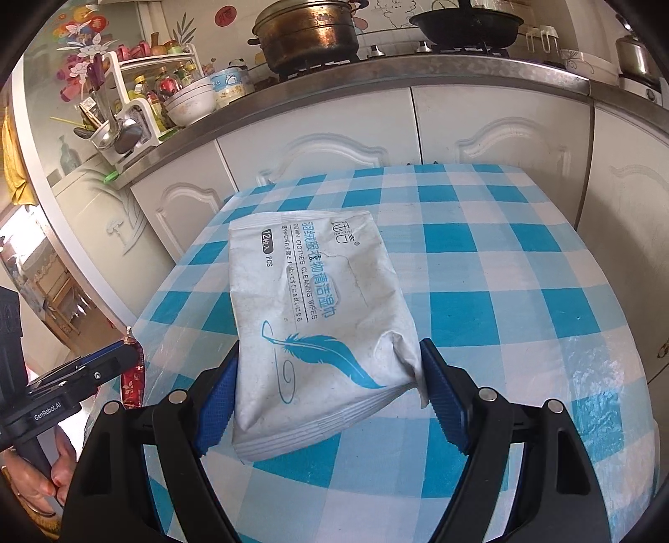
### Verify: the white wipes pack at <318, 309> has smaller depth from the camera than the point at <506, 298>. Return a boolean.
true

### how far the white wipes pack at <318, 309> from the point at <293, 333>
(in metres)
~0.016 metres

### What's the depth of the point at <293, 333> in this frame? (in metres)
~0.107 metres

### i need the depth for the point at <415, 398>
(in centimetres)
~15.6 centimetres

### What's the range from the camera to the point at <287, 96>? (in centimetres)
~36.8 centimetres

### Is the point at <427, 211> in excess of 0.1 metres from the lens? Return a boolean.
true

